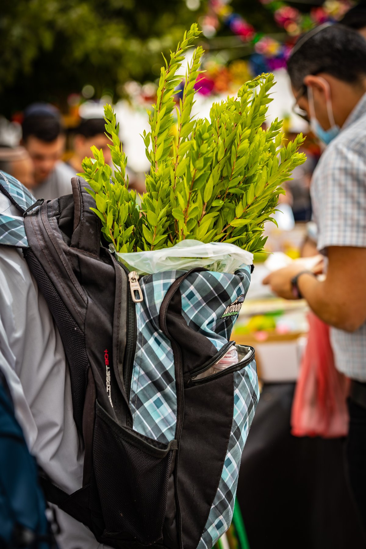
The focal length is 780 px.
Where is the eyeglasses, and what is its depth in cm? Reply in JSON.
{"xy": [296, 106], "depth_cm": 192.2}
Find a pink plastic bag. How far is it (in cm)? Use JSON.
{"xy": [319, 389], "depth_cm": 213.9}
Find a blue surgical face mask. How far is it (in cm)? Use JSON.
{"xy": [316, 123], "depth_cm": 186.7}
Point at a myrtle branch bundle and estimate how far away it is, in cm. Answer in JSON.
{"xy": [196, 167], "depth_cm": 112.5}
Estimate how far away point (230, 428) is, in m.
1.141
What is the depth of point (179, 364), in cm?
113.3
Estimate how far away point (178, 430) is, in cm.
112.7
